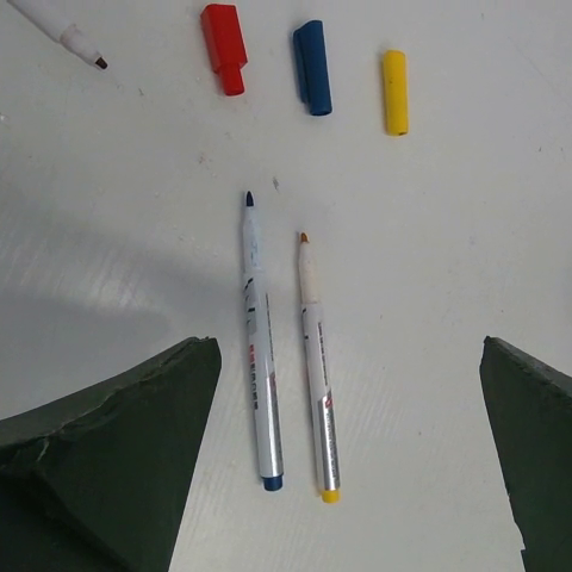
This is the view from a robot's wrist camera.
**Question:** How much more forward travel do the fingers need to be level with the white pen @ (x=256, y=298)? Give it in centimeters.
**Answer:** approx. 4.9 cm

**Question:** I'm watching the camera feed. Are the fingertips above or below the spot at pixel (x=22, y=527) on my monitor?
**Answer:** above

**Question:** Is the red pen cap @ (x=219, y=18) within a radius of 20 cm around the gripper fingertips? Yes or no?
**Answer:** yes

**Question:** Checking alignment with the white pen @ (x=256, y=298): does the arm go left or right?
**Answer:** left

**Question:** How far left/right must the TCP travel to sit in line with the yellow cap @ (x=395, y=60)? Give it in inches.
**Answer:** 0.9 in right

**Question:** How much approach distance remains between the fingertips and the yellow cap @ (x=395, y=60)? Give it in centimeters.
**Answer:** approx. 16.7 cm

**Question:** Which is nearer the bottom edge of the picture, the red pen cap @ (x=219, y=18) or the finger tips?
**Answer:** the finger tips

